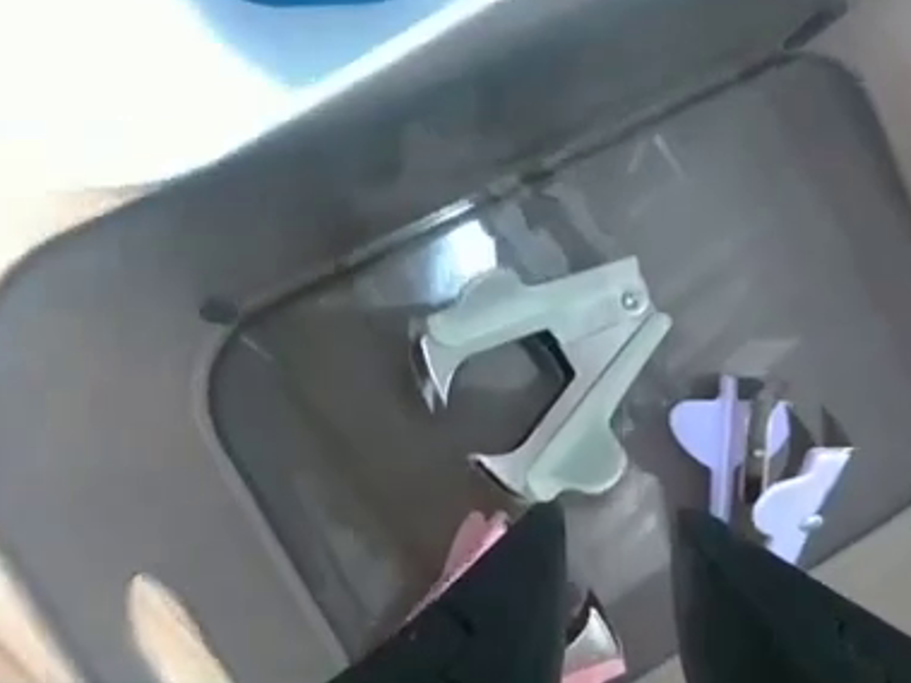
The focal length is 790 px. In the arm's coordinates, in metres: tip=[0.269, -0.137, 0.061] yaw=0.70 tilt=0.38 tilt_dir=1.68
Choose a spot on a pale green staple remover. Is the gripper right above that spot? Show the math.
Pale green staple remover: at (597, 398)
Going straight down, the gripper lands at: (545, 485)
Offset right in the image ≈ 0.012 m
Offset up in the image ≈ 0.017 m
Image right, in the arm's axes = (cos(yaw), sin(yaw)) = (cos(0.70), sin(0.70)) = (0.765, 0.644)
Image up, in the arm's axes = (-sin(yaw), cos(yaw)) = (-0.644, 0.765)
Move = offset right × image right + offset up × image up = 0.012 × (0.765, 0.644) + 0.017 × (-0.644, 0.765) = (-0.002, 0.021) m
Target = tip + move = (0.269, -0.137) + (-0.002, 0.021) = (0.267, -0.116) m
Length of the move = √((-0.002)² + 0.021²) = 0.021 m
Lined up (within 0.02 m)? 0.021 ≥ 0.02, so no
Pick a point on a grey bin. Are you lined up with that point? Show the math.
Grey bin: at (907, 234)
Going straight down, the gripper lands at: (545, 485)
Offset right in the image ≈ 0.098 m
Offset up in the image ≈ 0.057 m
Image right, in the arm's axes = (cos(yaw), sin(yaw)) = (cos(0.70), sin(0.70)) = (0.765, 0.644)
Image up, in the arm's axes = (-sin(yaw), cos(yaw)) = (-0.644, 0.765)
Move = offset right × image right + offset up × image up = 0.098 × (0.765, 0.644) + 0.057 × (-0.644, 0.765) = (0.038, 0.107) m
Target = tip + move = (0.269, -0.137) + (0.038, 0.107) = (0.307, -0.030) m
Length of the move = √(0.038² + 0.107²) = 0.114 m
Lined up (within 0.02 m)? 0.114 ≥ 0.02, so no
